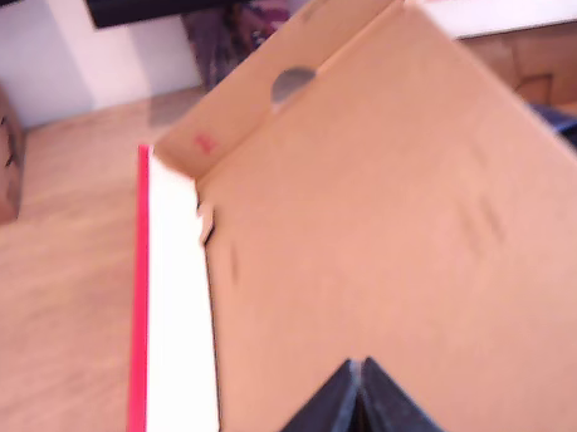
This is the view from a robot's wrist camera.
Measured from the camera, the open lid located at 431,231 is 9.9 inches away.
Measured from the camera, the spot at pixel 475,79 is 11.4 inches away.
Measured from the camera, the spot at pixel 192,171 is 17.3 inches away.
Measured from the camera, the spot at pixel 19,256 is 17.0 inches away.
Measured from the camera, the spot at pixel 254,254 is 13.2 inches away.
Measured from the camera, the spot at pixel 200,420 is 10.5 inches away.
